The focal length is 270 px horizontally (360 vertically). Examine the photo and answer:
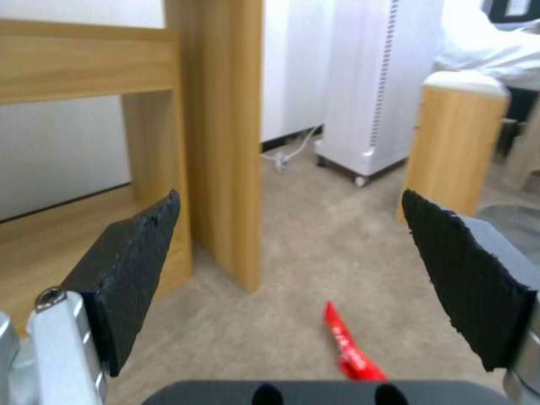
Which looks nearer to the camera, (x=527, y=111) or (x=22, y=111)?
(x=22, y=111)

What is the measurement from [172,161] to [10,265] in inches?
16.03

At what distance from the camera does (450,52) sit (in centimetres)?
189.7

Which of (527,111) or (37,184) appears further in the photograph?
(527,111)

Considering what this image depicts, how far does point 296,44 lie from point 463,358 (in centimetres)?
135.6

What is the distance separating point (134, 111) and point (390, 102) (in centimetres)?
100.2

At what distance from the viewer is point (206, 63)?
0.643 m

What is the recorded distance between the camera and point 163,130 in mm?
654

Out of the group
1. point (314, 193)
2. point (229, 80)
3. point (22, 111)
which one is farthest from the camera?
point (314, 193)

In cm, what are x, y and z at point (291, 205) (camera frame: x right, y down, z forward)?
(8.2, 1.5, 110.9)

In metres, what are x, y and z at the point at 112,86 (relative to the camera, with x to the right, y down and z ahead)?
(-0.299, -0.161, 0.509)

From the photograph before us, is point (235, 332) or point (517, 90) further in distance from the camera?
point (517, 90)

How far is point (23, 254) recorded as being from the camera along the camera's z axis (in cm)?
64.6

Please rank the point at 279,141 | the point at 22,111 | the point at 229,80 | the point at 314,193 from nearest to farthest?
1. the point at 229,80
2. the point at 22,111
3. the point at 314,193
4. the point at 279,141

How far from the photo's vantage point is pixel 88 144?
928mm

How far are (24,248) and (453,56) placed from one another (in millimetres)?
2398

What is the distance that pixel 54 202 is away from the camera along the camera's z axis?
2.961 feet

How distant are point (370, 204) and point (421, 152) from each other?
10.71 inches

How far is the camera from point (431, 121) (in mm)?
900

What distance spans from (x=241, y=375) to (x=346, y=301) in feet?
1.044

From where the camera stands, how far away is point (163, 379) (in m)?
0.553

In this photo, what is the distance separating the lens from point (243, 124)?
1.943 feet

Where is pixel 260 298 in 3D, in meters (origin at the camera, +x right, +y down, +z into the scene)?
(-0.028, 0.195, 0.719)
